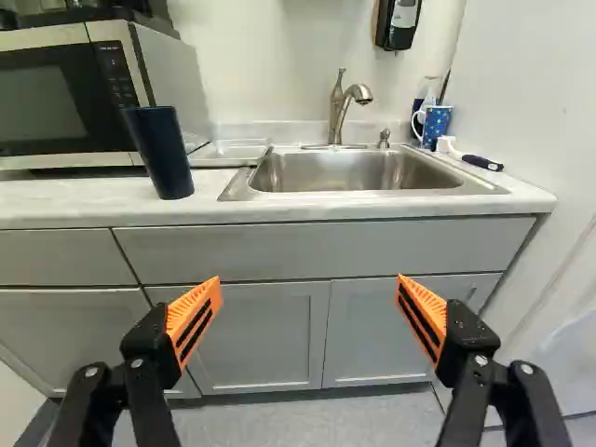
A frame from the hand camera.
1. distance from the blue mug to the plain dark navy cup? In cm, please. Leave out the unit.
86.5
2. Teleop here, how wide is the plain dark navy cup so I can set the jaws? In cm, please. Leave out the unit.
8.1
3. How much distance separates the camera from the plain dark navy cup? In cm, please. Leave out the unit.
41.9
